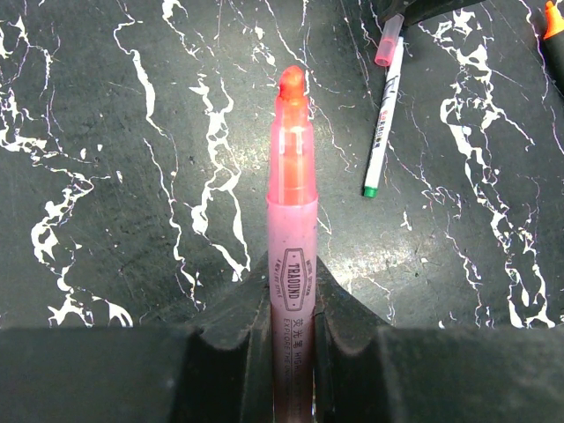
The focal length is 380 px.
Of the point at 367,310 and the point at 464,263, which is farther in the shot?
the point at 464,263

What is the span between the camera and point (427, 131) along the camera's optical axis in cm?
30.4

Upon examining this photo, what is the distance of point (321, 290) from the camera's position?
0.102 meters

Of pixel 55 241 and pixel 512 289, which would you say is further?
pixel 512 289

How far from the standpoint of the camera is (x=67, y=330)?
0.035 metres

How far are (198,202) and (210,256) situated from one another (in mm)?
40

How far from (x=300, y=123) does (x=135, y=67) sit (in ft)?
0.807

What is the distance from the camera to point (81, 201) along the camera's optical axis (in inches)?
10.70

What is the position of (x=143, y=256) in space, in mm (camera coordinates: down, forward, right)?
(33, 277, -99)

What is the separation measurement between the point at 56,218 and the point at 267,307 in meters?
0.234

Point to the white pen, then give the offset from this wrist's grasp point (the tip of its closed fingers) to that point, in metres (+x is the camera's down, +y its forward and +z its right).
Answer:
(383,115), offset (-0.093, 0.143, 0.075)

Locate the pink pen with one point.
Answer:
(292,239)

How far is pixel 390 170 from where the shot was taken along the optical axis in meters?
0.300

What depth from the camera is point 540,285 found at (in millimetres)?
315

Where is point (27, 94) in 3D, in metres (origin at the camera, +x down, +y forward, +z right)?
(-0.080, 0.268, -0.174)

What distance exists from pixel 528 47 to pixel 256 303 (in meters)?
0.351

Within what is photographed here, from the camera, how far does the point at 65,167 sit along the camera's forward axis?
0.888ft

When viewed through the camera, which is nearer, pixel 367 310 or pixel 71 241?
pixel 367 310

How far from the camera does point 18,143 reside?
267 mm
